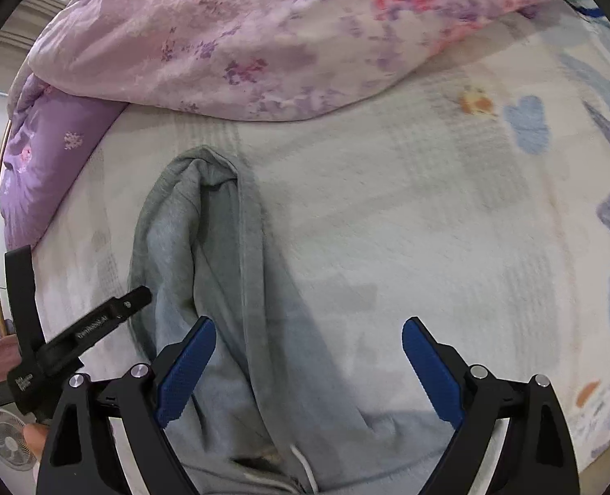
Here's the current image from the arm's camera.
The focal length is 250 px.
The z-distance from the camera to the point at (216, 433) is 166 millimetres.
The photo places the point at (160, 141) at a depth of 225 millimetres.
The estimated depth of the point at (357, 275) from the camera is 178 millimetres.
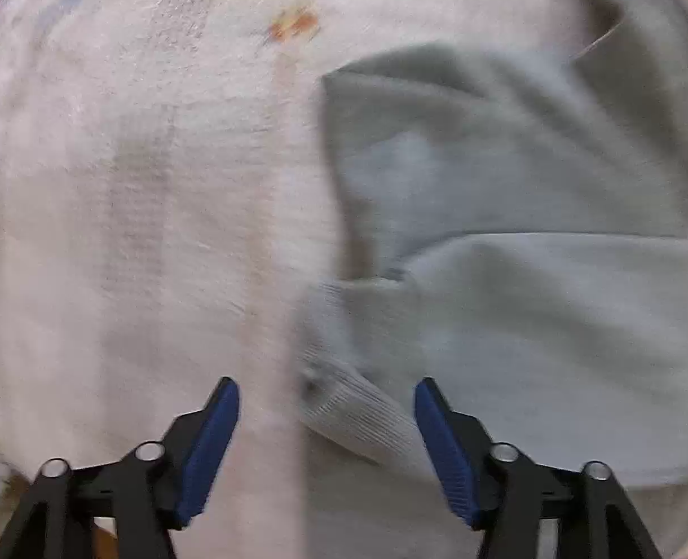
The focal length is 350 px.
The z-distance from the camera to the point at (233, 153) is 169 millimetres.
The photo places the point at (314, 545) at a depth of 169 millimetres.
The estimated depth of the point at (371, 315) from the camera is 157 millimetres.
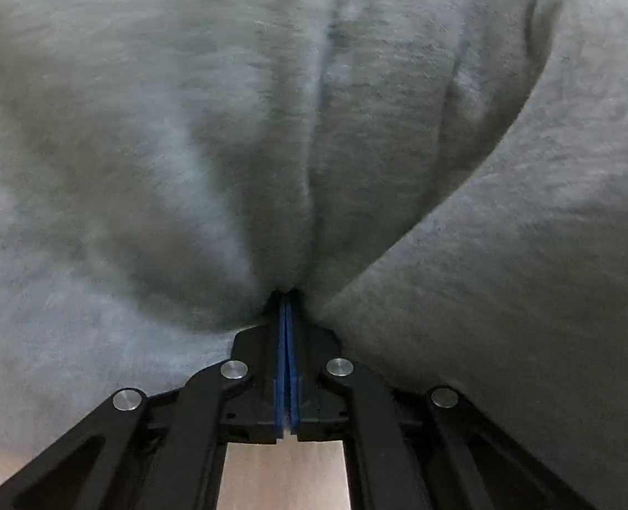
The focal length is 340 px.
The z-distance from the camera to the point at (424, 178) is 90 millimetres.
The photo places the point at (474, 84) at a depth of 78 millimetres.
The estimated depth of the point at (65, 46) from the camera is 51 millimetres.
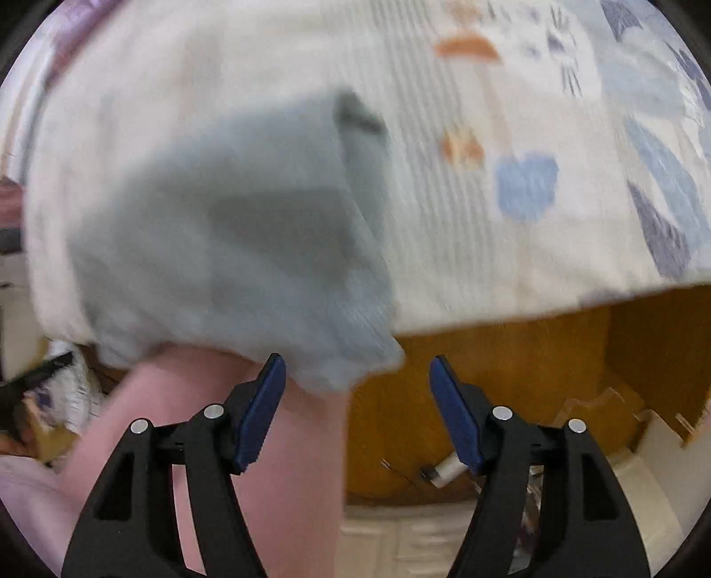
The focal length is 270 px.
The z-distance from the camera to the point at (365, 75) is 192 millimetres.
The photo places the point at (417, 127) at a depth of 197 millimetres.
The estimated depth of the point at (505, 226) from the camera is 201 millimetres.
